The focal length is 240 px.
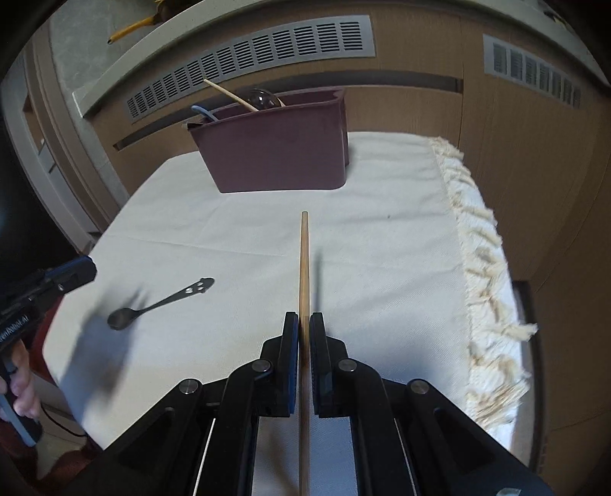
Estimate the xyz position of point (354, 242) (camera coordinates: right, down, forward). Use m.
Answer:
(0.044, -0.014, 0.202)

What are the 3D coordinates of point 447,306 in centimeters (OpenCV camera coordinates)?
(10.3, 3.5, 14.4)

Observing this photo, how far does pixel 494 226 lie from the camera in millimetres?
177

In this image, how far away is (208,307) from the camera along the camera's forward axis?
186 mm

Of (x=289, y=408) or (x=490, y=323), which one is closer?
(x=289, y=408)

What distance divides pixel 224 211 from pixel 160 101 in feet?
1.27

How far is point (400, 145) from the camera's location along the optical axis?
1.022 ft

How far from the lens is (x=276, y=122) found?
0.21 m

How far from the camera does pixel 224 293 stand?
7.60 inches

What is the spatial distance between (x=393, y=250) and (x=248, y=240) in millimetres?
138

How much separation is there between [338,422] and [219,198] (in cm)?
29.1

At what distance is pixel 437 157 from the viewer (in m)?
0.27

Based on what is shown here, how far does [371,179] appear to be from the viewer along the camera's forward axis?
261mm

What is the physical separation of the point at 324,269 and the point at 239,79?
391 mm

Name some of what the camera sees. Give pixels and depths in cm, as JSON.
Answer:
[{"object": "wooden chopstick", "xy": [304, 267], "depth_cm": 16.2}, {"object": "steel teaspoon", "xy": [160, 303], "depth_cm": 19.8}, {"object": "maroon utensil holder", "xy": [279, 153], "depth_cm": 23.9}]

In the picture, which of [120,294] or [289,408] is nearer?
[289,408]

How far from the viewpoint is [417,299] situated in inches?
6.06

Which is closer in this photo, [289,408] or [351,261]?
[289,408]
